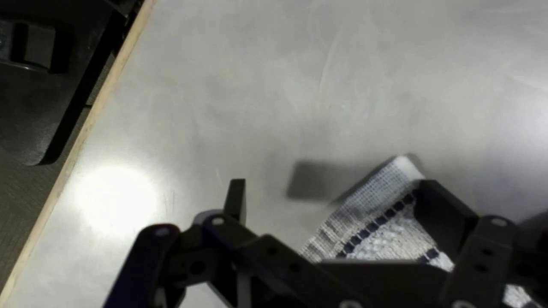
The point at column 152, row 48 — depth, in cm?
20.7

I need to know which is nearer the camera, the point at column 259, row 244 or the point at column 484, row 81.
point at column 259, row 244

Length of the straight line joining the point at column 152, row 48 and the point at column 259, row 244, in cm?
16.7

In this picture, how far from the camera is the point at column 218, row 184, in cm?
19.9

is the camera less than 31 centimeters away from the point at column 313, row 25
Yes.

